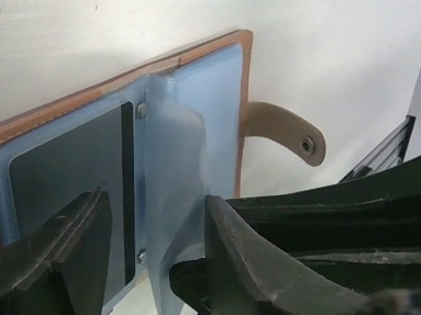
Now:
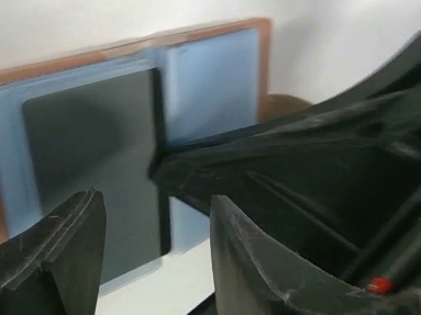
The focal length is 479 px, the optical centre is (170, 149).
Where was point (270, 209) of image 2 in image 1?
hidden
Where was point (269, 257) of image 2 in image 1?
on the gripper
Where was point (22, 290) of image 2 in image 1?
on the gripper
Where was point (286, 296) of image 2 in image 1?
on the gripper
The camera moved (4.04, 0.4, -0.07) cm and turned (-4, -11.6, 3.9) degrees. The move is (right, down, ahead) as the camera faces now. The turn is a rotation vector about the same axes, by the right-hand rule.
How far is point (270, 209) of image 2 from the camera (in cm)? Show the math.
Same point in image 1: hidden, so can't triangulate
Estimated depth: about 18.1 cm
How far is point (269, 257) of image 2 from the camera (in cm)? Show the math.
Same point in image 1: it moves with the camera, so can't triangulate
Estimated depth: about 9.1 cm
